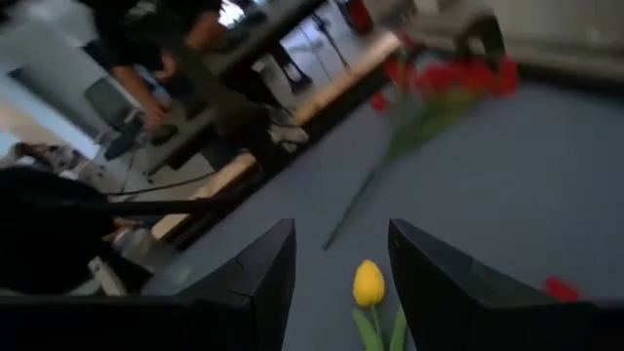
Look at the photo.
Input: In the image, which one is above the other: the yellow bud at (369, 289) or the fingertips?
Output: The fingertips
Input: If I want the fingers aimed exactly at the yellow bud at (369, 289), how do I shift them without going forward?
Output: Right: 0.046m, then down: 0.170m
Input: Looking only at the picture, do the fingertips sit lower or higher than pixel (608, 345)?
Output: Higher
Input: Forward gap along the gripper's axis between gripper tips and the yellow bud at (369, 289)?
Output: 0.173m
